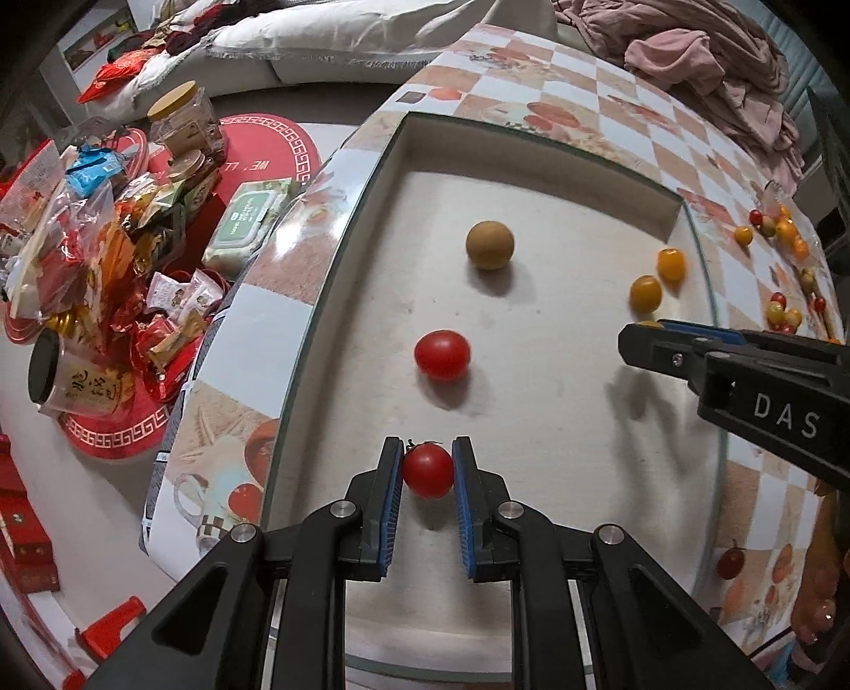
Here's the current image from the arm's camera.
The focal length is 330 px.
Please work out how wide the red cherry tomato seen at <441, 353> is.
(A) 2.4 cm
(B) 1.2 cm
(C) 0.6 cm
(A) 2.4 cm

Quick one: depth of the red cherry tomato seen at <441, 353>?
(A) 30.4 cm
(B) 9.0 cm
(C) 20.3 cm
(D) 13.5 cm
(D) 13.5 cm

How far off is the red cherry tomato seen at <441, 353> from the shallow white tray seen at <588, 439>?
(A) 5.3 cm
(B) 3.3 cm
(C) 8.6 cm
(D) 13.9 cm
(C) 8.6 cm

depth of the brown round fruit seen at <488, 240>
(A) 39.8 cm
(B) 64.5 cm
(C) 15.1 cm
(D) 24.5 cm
(C) 15.1 cm

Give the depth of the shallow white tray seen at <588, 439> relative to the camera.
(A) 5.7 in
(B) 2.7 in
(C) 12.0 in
(A) 5.7 in

